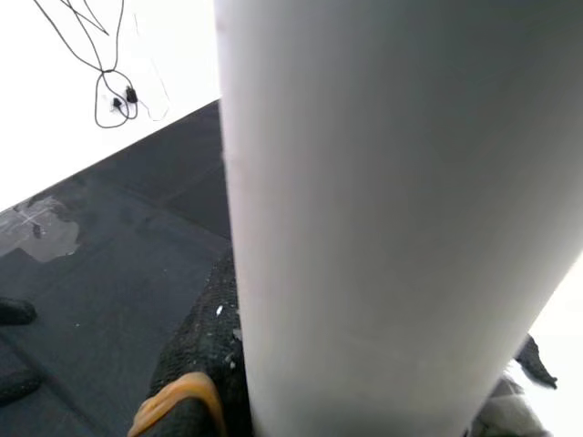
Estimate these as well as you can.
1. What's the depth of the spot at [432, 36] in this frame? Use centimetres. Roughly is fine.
4 cm
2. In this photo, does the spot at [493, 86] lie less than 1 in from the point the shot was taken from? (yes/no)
no
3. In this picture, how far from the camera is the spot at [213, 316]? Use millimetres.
66 mm
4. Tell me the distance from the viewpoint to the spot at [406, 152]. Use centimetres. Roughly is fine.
5 cm
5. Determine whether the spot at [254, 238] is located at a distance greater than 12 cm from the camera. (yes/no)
no
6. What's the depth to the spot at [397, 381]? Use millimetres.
62 mm
